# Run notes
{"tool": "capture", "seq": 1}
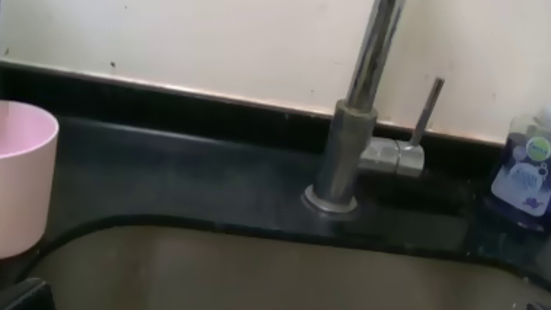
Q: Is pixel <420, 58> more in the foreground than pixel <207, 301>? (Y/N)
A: N
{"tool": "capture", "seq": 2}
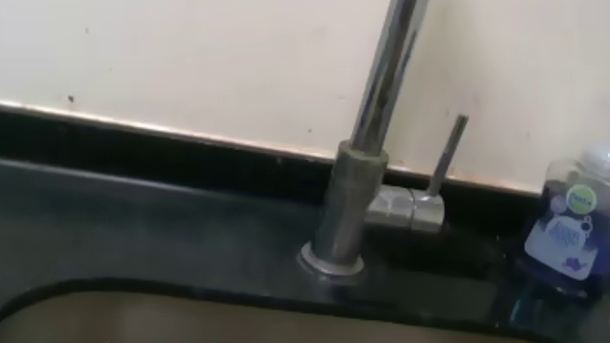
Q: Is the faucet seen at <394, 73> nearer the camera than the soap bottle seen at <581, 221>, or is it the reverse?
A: faucet
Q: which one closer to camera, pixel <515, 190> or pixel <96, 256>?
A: pixel <96, 256>
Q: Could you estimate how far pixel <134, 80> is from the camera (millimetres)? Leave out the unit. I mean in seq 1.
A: 468
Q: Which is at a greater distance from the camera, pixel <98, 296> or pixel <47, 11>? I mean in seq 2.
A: pixel <47, 11>
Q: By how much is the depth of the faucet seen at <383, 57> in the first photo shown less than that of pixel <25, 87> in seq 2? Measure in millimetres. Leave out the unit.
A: 82
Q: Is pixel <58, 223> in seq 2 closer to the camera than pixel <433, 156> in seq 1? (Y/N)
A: Y
